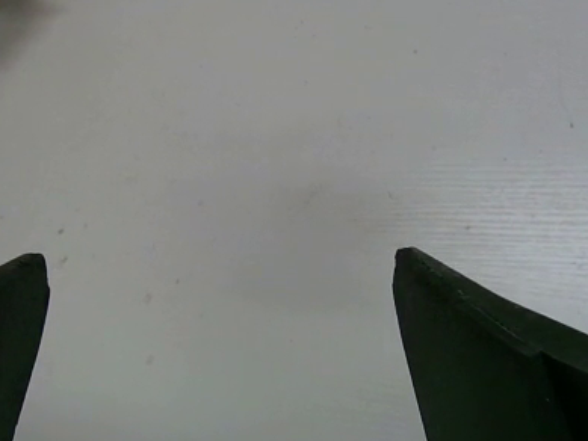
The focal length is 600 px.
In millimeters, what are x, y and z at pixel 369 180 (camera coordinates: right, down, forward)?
(53, -29, 435)

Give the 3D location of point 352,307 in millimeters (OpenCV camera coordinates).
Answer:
(38, 57, 407)

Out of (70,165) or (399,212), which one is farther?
(70,165)

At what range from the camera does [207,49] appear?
51.9cm

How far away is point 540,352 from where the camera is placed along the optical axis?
0.283 ft

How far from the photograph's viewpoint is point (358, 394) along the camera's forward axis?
1.270 feet

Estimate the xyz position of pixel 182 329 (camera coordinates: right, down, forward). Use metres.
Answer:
(-0.082, 0.079, 0.433)

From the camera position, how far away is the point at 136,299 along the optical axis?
45.1cm

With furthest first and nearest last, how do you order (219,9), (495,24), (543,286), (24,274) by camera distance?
(219,9)
(495,24)
(543,286)
(24,274)

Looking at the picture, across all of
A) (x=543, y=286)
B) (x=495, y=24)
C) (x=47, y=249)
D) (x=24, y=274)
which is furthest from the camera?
(x=47, y=249)

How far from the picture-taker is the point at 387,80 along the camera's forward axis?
0.460m

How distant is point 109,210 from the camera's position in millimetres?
486

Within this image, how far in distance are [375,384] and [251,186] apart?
16.9 cm

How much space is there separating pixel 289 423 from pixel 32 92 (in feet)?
1.303

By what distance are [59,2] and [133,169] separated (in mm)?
242

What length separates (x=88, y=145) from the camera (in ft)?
1.696

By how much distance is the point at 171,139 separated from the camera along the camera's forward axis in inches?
19.46

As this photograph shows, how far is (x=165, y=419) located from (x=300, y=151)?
216 mm

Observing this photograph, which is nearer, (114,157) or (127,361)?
(127,361)

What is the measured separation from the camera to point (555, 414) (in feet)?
0.254

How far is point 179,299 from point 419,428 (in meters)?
0.186

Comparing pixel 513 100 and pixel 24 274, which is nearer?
pixel 24 274

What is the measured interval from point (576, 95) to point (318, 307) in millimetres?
227
